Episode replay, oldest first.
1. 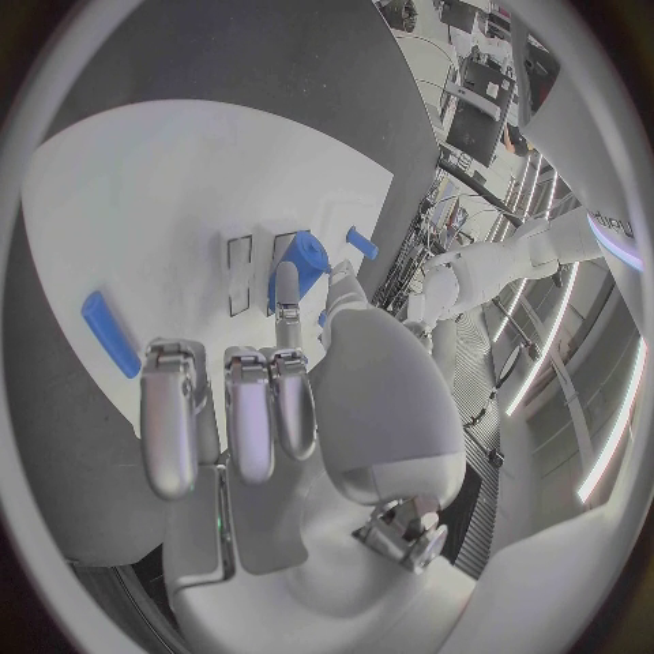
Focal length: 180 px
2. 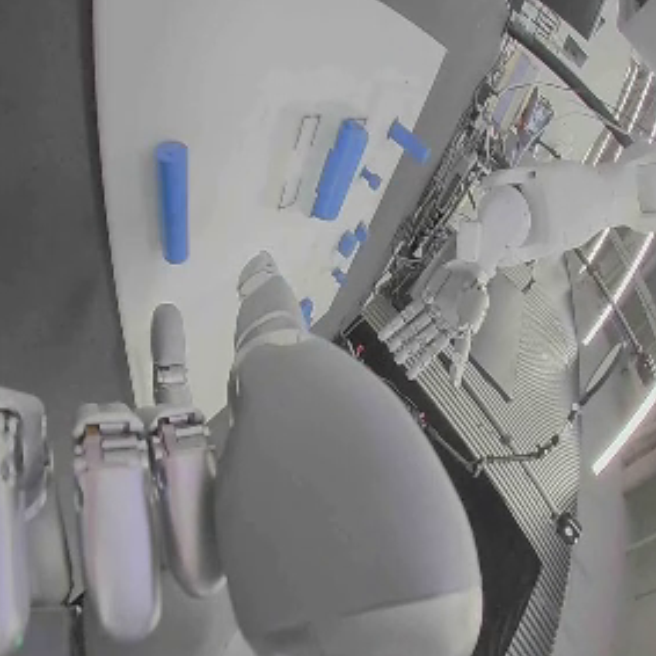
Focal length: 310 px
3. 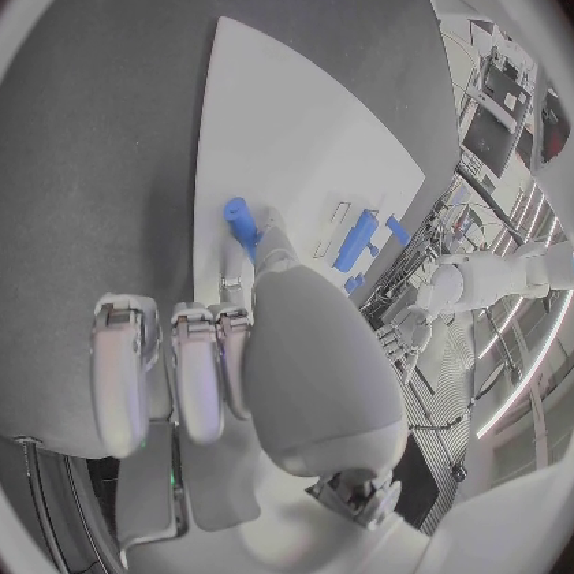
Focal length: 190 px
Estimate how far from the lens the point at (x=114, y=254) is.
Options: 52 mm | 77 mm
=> 77 mm
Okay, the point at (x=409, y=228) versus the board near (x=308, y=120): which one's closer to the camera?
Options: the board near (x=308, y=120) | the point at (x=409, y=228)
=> the board near (x=308, y=120)
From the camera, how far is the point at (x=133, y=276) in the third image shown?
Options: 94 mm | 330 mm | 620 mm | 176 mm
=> 94 mm
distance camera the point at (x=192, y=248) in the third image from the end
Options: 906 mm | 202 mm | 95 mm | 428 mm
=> 95 mm
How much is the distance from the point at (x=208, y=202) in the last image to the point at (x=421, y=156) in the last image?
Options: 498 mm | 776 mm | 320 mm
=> 320 mm
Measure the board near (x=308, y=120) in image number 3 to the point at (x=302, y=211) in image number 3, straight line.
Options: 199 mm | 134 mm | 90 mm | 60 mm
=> 60 mm
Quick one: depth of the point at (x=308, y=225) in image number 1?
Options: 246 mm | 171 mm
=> 171 mm
